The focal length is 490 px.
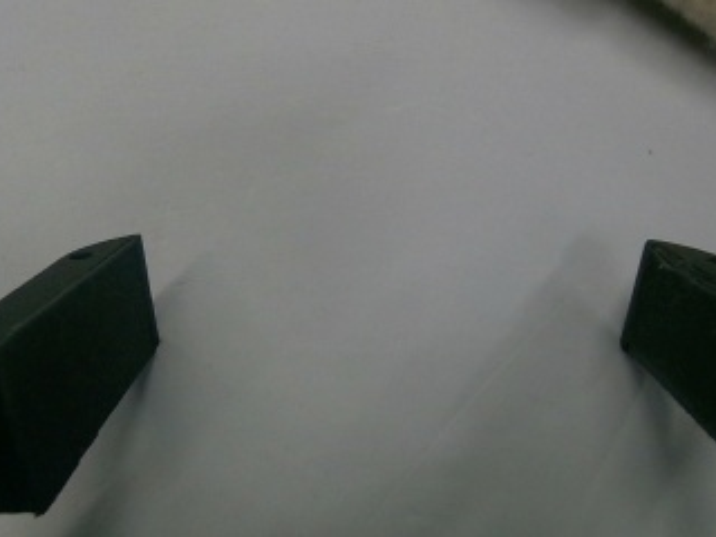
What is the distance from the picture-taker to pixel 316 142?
11.9 cm

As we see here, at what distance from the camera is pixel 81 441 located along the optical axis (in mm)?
69

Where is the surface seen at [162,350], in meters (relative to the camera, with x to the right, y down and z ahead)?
(-0.039, 0.016, 0.098)

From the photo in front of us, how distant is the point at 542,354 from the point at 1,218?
0.399 feet

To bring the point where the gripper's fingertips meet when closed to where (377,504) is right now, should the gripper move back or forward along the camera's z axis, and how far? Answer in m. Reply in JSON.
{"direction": "back", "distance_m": 0.020}

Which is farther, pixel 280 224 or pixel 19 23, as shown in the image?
pixel 19 23

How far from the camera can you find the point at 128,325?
79mm

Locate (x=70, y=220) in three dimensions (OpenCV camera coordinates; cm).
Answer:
(-6.4, -1.1, 10.8)

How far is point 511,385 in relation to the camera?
0.097 meters

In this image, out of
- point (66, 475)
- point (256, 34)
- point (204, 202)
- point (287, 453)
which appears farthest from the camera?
point (256, 34)

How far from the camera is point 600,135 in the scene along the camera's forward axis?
12.3cm

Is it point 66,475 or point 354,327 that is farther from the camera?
point 354,327

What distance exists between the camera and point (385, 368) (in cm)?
9.8

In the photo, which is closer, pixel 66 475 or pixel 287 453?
pixel 66 475

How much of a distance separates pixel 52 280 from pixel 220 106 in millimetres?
68

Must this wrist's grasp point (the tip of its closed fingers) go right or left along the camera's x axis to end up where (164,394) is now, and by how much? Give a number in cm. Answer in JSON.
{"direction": "left", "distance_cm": 4.2}

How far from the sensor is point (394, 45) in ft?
0.434

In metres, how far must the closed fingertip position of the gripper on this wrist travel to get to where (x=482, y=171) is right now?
0.033

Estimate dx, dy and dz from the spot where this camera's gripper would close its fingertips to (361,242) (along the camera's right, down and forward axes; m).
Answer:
(-0.004, -0.001, 0.001)

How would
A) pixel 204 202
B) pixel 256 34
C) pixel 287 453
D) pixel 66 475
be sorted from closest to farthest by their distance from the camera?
pixel 66 475 < pixel 287 453 < pixel 204 202 < pixel 256 34

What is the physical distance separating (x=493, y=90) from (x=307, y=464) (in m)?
0.102

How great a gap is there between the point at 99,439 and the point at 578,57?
148mm

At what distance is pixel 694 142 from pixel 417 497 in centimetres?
11.1

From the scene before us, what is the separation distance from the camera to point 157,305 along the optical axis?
3.99 inches

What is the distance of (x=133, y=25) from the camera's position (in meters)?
0.132

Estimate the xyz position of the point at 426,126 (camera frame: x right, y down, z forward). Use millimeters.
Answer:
(17, -36, 122)

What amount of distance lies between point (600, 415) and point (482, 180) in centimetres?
5.7
